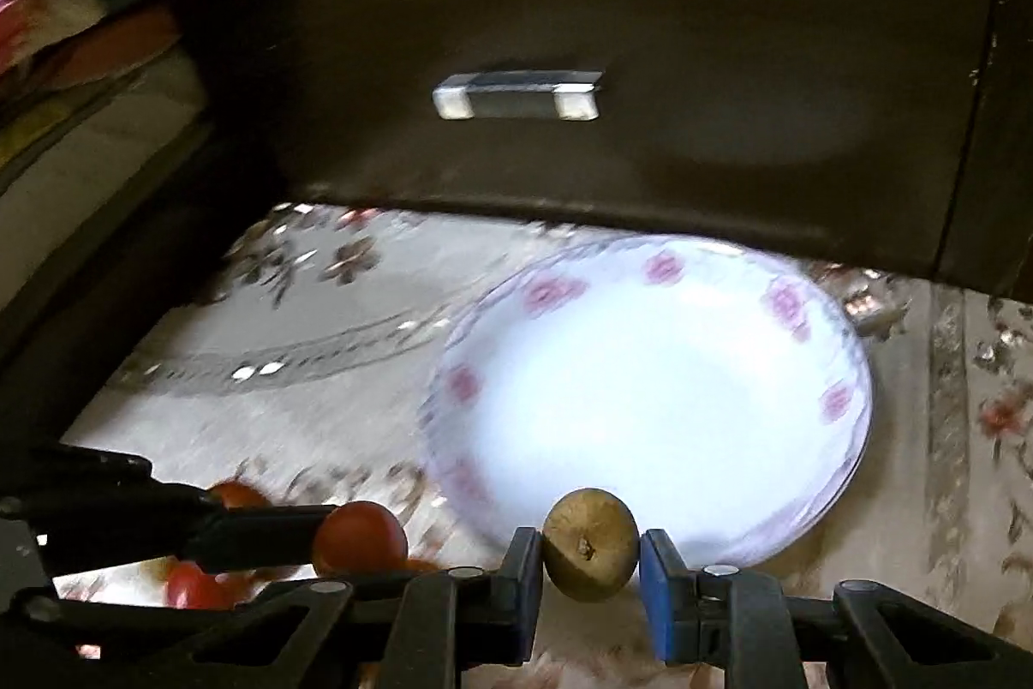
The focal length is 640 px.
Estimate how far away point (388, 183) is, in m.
0.40
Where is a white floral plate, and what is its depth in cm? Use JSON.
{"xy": [694, 380], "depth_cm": 27.9}
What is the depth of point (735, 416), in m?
0.26
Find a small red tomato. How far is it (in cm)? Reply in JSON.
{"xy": [189, 589], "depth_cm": 21.5}
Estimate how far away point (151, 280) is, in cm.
37.6
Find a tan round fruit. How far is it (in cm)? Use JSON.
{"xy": [589, 527], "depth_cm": 13.7}
